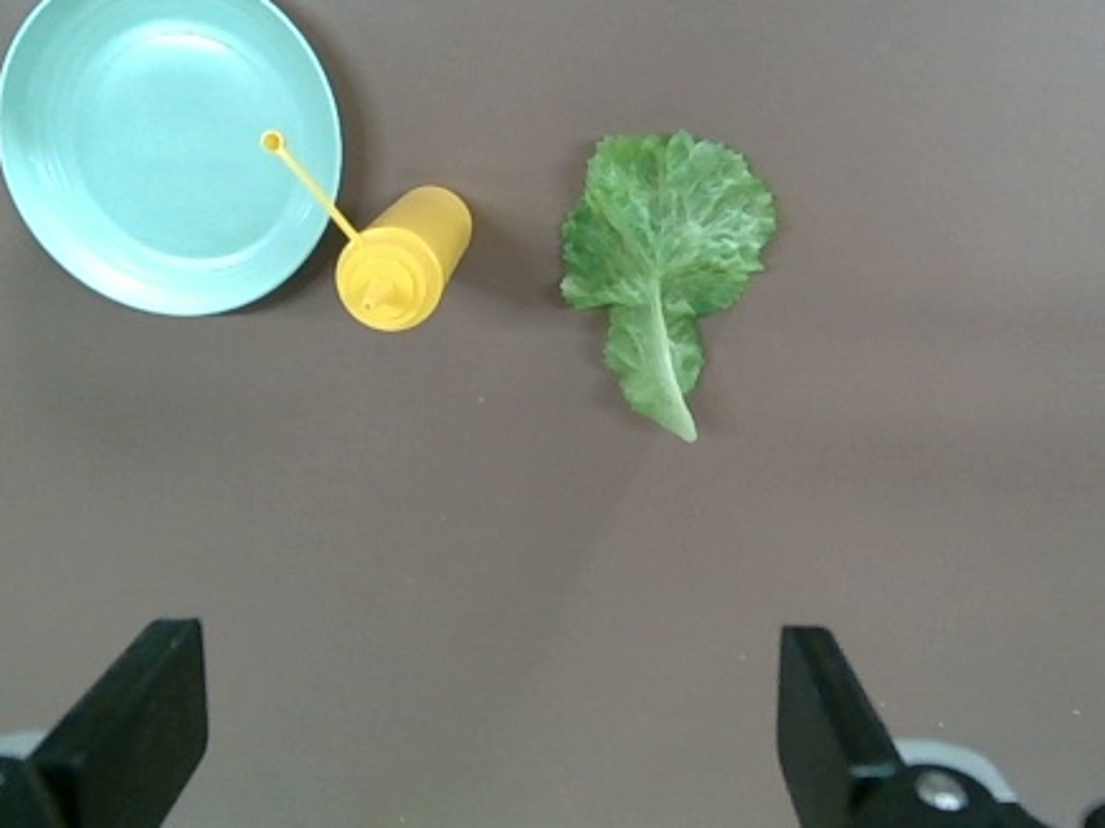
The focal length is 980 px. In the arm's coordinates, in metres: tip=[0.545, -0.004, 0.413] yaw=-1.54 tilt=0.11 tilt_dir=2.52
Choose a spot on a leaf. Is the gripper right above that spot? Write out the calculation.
Leaf: at (665, 241)
Where the gripper would land: (588, 251)
Gap right in the image: about 0.043 m
Gap up in the image: about 0.008 m
Image right, in the arm's axes = (cos(yaw), sin(yaw)) = (cos(-1.54), sin(-1.54)) = (0.031, -1.000)
Image up, in the arm's axes = (-sin(yaw), cos(yaw)) = (1.000, 0.031)
Move = gap right * image right + gap up * image up = 0.043 * (0.031, -1.000) + 0.008 * (1.000, 0.031) = (0.009, -0.043) m
New position = tip + move = (0.545, -0.004) + (0.009, -0.043) = (0.554, -0.047) m
Length of the move = sqrt(0.009^2 + (-0.043)^2) = 0.044 m
Lined up (within 0.02 m)? 0.044 >= 0.02, so no
